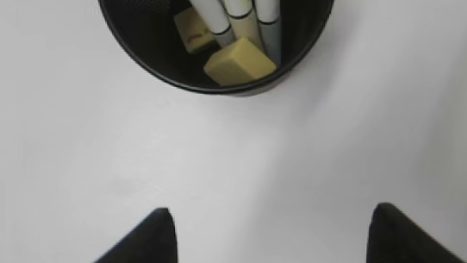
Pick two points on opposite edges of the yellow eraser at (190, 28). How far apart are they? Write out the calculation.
True size ≈ 2.2 cm
Opposite edges: (181, 12), (203, 49)
Size in pixels = √((203 - 181)² + (49 - 12)²) = 43 px
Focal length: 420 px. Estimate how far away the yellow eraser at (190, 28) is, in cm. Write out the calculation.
Depth = focal length · true size / size in pixels = 420 · 2.2 / 43 = 21.5 cm
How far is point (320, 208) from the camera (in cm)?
25.2
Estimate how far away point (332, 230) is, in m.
0.25
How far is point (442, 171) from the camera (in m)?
0.25
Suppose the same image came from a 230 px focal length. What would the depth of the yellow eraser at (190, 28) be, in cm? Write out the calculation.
Depth = focal length · true size / size in pixels = 230 · 2.2 / 43 = 11.8 cm
